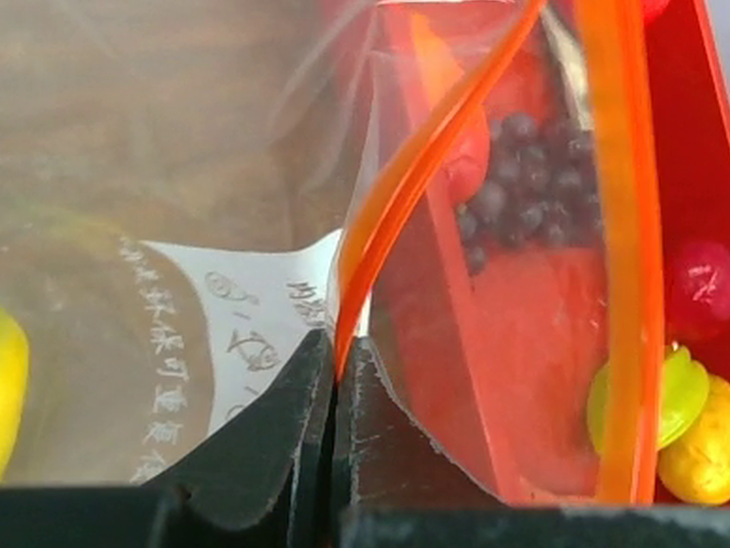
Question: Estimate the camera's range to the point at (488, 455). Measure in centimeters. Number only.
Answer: 33.6

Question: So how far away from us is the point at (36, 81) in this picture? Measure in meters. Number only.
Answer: 0.309

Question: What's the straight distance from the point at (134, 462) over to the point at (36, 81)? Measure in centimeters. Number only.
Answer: 16.7

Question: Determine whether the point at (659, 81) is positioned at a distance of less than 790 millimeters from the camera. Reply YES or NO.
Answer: YES

